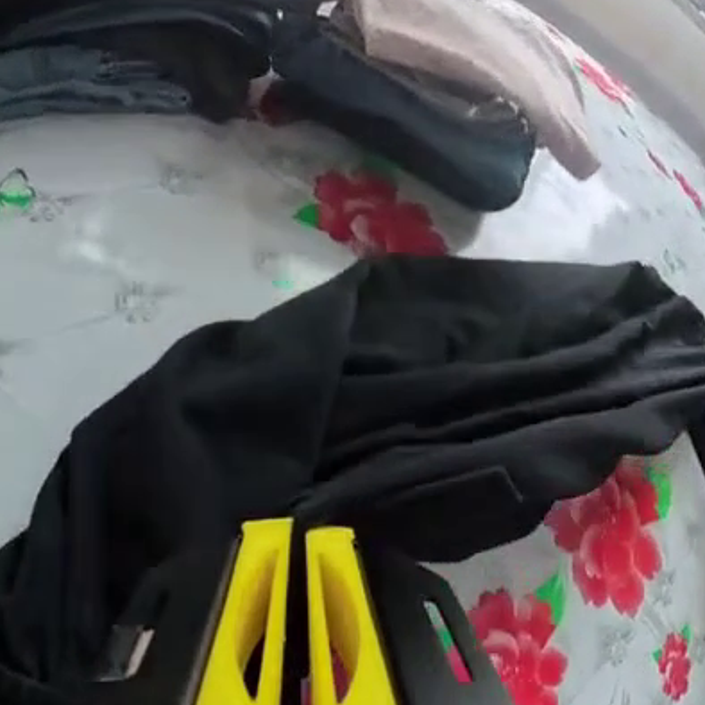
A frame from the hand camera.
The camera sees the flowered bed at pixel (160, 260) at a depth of 37 cm.
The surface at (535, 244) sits 63 cm from the camera.
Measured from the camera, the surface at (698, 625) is 48 cm away.
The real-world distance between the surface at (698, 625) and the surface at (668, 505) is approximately 16 cm.
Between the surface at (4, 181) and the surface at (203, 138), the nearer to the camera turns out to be the surface at (4, 181).
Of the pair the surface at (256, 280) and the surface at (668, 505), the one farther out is the surface at (668, 505).
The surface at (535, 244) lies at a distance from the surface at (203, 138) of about 40 cm.
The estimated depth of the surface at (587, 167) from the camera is 51 cm.
